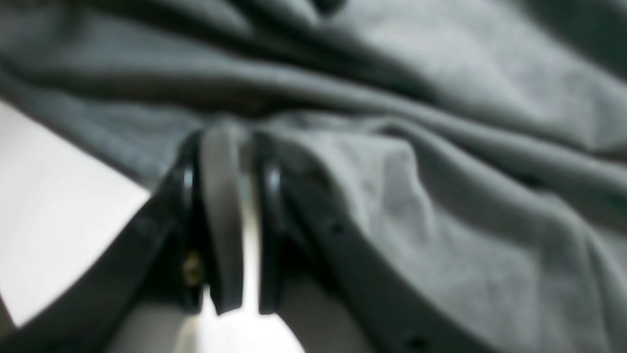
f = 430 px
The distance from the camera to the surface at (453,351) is 5.9 centimeters.
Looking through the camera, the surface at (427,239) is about 15.3 centimeters away.
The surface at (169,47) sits 16.1 centimeters from the camera.
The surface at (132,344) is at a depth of 6.2 centimeters.
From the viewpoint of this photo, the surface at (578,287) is 15.6 centimeters away.
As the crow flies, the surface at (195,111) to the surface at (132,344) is 11.0 centimeters.
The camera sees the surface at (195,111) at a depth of 15.8 centimeters.
